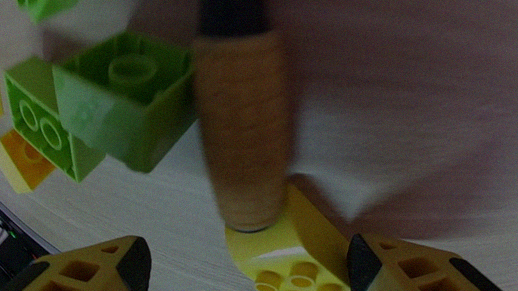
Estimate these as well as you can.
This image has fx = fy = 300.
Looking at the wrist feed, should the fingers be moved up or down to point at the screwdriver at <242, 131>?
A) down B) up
B
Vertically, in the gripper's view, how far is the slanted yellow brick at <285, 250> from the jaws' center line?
0.8 centimetres up
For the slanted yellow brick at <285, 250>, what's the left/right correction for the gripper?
1.0 centimetres to the right
